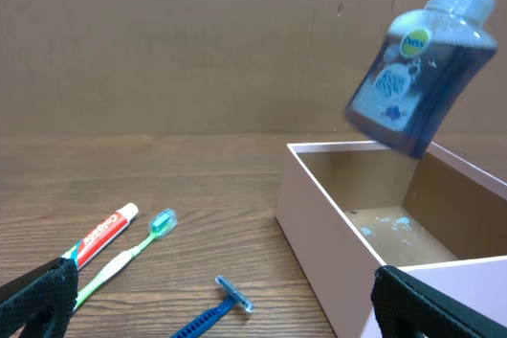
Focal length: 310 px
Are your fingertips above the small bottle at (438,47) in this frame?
no

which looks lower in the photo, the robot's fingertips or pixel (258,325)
pixel (258,325)

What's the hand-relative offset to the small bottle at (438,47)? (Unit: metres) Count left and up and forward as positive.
-0.154, 0.052, 0.166

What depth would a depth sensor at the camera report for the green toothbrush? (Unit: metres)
0.350

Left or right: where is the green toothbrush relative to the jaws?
left

